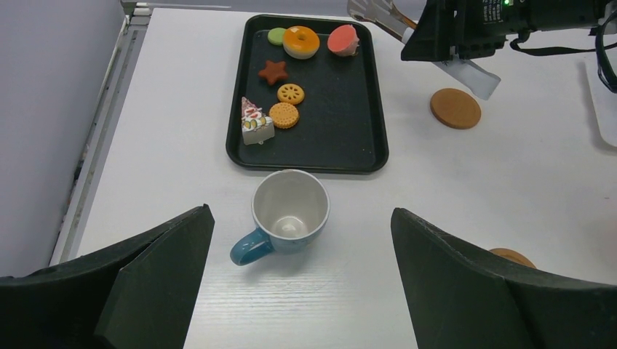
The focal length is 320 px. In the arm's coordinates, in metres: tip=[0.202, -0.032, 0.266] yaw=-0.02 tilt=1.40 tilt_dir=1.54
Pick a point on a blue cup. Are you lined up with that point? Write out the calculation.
Blue cup: at (289, 212)
Going straight down, the gripper lands at: (292, 297)
Error right in the image ≈ -0.008 m
Error up in the image ≈ 0.102 m
Image right, in the arm's axes = (cos(yaw), sin(yaw)) = (cos(-0.02), sin(-0.02)) = (1.000, -0.020)
Image up, in the arm's axes = (-sin(yaw), cos(yaw)) = (0.020, 1.000)
Move = error right × image right + error up × image up = -0.008 × (1.000, -0.020) + 0.102 × (0.020, 1.000) = (-0.006, 0.102) m
Target = tip + move = (0.202, -0.032) + (-0.006, 0.102) = (0.196, 0.070) m
Length of the move = √((-0.006)² + 0.102²) = 0.102 m
Lined up (within 0.02 m)? 0.102 ≥ 0.02, so no
